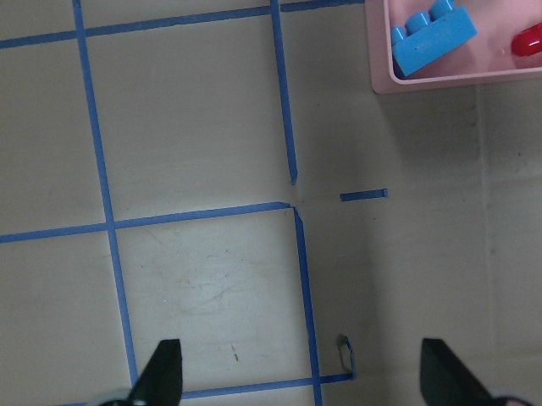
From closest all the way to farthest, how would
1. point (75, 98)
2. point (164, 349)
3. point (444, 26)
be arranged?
point (164, 349) < point (444, 26) < point (75, 98)

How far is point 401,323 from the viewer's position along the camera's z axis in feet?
1.69

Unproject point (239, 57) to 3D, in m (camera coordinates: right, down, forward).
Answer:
(-0.042, -0.182, 0.485)

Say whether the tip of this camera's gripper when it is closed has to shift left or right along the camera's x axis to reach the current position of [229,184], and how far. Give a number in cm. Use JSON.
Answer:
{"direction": "left", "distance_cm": 6.8}

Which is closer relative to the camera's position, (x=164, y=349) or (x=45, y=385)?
(x=164, y=349)

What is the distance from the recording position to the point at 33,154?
1.623 feet

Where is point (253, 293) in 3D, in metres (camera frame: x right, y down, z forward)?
(-0.026, 0.116, 0.513)

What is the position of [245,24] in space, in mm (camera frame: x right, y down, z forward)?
(-34, -221, 481)

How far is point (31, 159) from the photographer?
1.625 ft

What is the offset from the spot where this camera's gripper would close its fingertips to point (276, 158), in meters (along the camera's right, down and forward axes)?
(-0.008, -0.116, 0.336)

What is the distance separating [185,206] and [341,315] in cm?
24.7

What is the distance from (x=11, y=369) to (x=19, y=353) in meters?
0.03

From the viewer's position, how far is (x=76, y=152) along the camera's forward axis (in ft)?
1.62

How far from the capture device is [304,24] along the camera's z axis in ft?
1.58

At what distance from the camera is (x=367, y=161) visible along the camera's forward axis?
0.50 m

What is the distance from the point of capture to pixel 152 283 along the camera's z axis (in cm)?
51.1

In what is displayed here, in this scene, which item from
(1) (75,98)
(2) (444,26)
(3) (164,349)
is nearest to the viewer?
(3) (164,349)

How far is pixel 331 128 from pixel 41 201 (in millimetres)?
381

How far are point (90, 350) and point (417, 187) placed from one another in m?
0.48

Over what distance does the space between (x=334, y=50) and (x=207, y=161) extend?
0.21 metres

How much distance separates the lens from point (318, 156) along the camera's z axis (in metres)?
0.50

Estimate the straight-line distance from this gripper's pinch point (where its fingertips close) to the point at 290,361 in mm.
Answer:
391

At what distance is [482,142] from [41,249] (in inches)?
22.84

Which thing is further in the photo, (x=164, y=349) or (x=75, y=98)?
(x=75, y=98)

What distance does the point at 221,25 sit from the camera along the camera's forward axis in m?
0.48

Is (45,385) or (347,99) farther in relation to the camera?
(45,385)

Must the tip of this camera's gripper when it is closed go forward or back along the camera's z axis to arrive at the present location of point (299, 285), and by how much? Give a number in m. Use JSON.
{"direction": "forward", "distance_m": 0.351}
